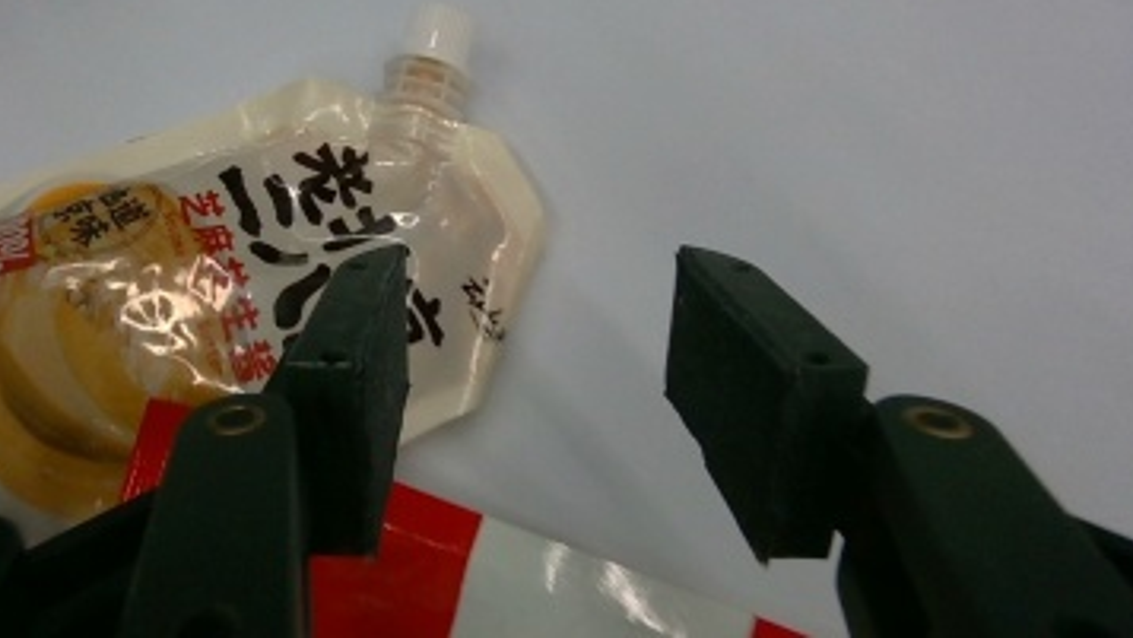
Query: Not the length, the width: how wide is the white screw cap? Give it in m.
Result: 0.015 meters.
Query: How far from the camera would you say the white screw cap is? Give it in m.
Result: 0.168 meters.
